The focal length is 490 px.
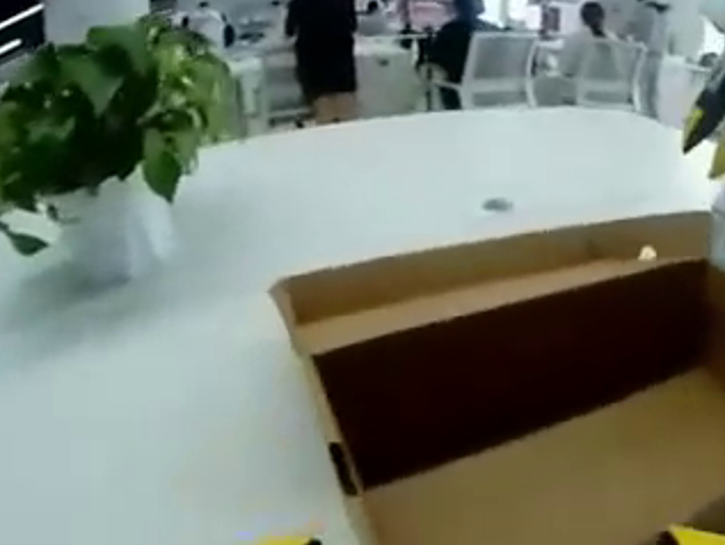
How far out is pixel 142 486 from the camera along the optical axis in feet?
0.938

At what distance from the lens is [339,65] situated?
274.0 cm

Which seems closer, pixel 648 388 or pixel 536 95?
pixel 648 388

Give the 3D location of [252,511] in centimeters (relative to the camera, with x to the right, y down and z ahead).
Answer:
(-7.3, 13.8, 26.2)

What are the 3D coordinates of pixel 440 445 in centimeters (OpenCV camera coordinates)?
(4.6, 10.7, 28.4)

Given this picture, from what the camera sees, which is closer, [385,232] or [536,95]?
[385,232]

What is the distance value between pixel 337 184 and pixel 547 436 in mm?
529

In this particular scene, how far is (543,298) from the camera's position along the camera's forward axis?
26.5 cm

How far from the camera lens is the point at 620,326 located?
0.286 m

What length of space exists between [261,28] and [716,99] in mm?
6503

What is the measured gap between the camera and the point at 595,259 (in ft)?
1.410

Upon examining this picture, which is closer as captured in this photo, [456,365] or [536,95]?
[456,365]

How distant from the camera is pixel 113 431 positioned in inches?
13.10

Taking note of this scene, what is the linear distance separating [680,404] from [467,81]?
254.8 centimetres

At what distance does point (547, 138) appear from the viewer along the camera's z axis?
885mm

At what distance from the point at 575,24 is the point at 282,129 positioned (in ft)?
8.192

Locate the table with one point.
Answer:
(62,445)

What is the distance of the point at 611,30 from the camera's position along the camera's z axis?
2.981 metres

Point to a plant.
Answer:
(97, 124)
